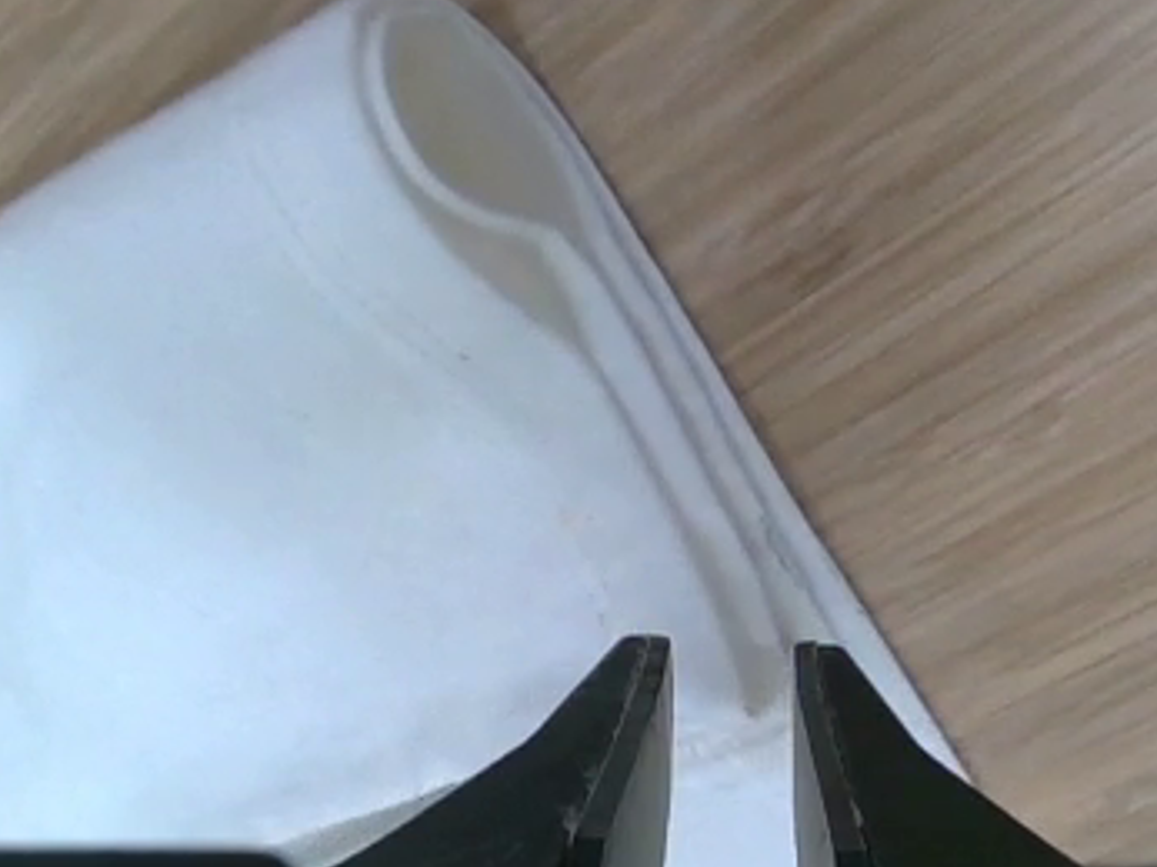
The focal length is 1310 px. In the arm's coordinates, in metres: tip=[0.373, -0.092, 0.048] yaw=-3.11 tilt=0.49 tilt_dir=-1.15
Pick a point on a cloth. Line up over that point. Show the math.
Cloth: pixel (228, 498)
Going straight down, the gripper lands at: (766, 565)
Gap right in the picture ≈ -0.069 m
Gap up in the picture ≈ 0.009 m
Picture right, in the arm's axes = (cos(yaw), sin(yaw)) = (cos(-3.11), sin(-3.11)) = (-1.000, -0.032)
Picture up, in the arm's axes = (-sin(yaw), cos(yaw)) = (0.032, -1.000)
Move = gap right × picture right + gap up × picture up = -0.069 × (-1.000, -0.032) + 0.009 × (0.032, -1.000) = (0.069, -0.007) m
Goal = tip + move = (0.373, -0.092) + (0.069, -0.007) = (0.442, -0.099) m
Distance to move = √(0.069² + (-0.007)²) = 0.069 m
Lined up before moving (within 0.02 m)? 0.069 ≥ 0.02, so no
